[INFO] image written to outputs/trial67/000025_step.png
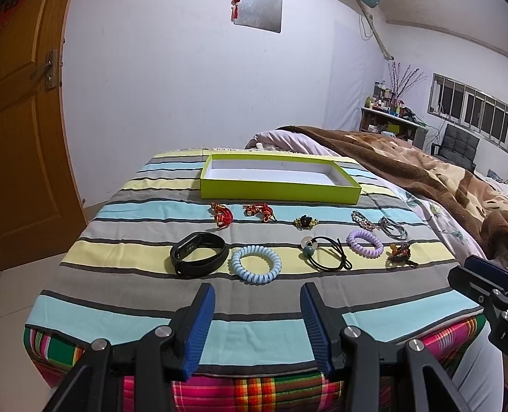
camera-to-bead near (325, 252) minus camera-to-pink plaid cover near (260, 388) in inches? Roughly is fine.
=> 6in.
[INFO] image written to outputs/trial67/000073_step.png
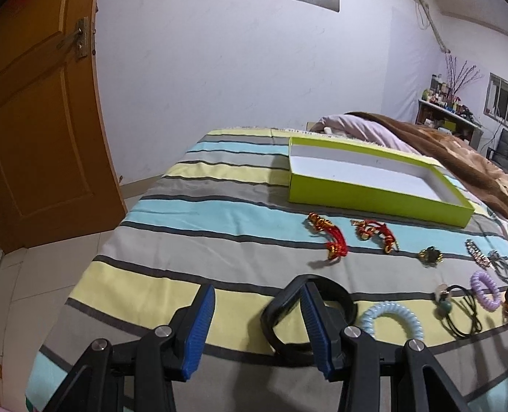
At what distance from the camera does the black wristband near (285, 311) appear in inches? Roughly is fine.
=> 5in.
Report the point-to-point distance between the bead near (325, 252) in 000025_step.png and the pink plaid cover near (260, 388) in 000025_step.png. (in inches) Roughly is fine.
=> 7in.
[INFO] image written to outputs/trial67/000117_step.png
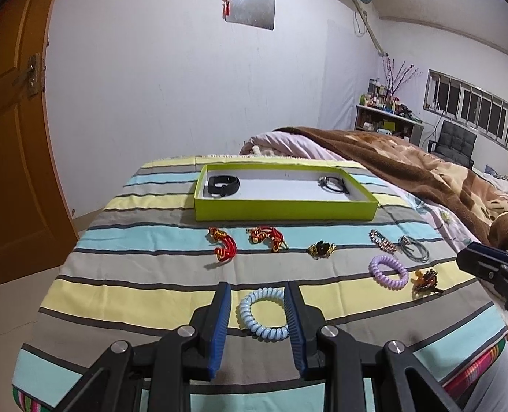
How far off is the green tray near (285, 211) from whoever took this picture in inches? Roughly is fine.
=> 12in.
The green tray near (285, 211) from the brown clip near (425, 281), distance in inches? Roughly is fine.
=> 8in.
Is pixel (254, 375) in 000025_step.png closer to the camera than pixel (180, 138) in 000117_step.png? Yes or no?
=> Yes.
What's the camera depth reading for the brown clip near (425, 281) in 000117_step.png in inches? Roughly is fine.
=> 8in.
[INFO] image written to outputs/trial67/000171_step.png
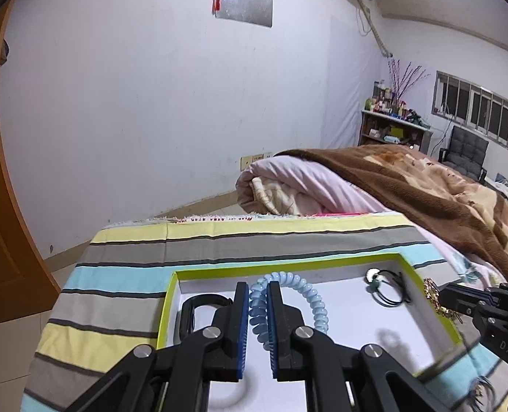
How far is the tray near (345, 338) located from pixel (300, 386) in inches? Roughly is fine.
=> 3in.
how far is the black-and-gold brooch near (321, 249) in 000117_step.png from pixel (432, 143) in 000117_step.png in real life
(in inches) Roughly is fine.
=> 97in.
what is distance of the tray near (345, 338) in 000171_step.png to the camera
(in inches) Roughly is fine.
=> 7in.
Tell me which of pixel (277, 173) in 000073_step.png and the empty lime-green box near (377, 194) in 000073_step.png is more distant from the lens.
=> Pixel (277, 173) in 000073_step.png.
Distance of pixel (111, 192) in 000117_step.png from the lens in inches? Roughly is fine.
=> 46in.
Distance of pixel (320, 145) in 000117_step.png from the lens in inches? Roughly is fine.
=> 31in.
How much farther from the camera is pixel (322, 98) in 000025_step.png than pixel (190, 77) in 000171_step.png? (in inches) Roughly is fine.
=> 34in.
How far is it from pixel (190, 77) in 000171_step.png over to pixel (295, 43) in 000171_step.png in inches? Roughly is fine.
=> 31in.
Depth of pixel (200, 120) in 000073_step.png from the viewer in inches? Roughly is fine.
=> 47in.
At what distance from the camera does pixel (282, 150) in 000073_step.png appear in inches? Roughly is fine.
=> 15in.
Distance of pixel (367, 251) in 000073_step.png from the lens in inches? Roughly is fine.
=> 7in.
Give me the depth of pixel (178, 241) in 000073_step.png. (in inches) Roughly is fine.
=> 8in.
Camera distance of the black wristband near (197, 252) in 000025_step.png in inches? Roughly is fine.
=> 10in.
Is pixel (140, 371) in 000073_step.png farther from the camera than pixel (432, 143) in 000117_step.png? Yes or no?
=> No.
